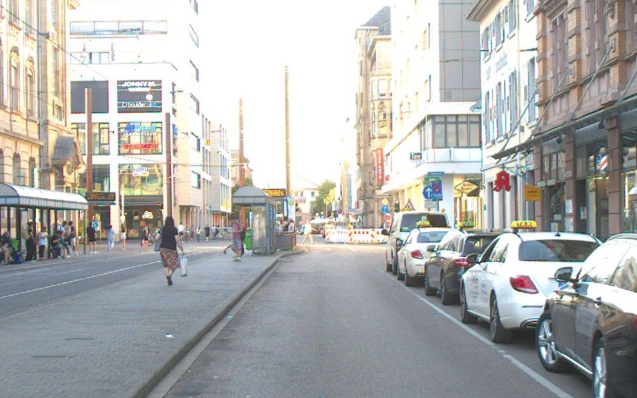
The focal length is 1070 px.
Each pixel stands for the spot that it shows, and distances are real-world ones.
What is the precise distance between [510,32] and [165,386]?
31988mm

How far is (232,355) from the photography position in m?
12.9

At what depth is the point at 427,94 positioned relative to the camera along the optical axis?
6829cm

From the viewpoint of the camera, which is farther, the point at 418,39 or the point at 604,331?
the point at 418,39

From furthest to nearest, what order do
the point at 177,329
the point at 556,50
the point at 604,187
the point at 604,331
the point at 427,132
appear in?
the point at 427,132, the point at 556,50, the point at 604,187, the point at 177,329, the point at 604,331

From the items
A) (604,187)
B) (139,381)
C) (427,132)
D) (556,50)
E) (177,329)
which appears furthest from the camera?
(427,132)

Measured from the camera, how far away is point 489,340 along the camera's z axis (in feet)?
47.9

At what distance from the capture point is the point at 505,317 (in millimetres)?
14002

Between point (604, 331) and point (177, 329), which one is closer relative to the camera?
point (604, 331)

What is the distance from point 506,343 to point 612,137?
12.7 meters

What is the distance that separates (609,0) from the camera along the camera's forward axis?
25.5 meters

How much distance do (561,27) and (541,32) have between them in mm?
1974

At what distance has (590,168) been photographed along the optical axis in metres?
28.2

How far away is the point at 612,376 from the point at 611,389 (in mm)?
295

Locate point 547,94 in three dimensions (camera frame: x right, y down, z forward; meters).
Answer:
(7.26, -3.16, 33.98)

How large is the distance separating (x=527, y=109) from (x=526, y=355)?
22.1 m

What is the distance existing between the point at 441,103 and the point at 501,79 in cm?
1919

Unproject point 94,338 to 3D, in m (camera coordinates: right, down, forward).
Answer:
(-2.76, 1.65, 13.28)

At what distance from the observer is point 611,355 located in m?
8.84

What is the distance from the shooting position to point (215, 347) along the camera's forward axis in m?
13.8

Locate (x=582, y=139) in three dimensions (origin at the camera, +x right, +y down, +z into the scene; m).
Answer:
(7.07, -1.53, 28.68)

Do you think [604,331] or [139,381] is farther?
[139,381]

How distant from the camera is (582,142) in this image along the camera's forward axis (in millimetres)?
28685
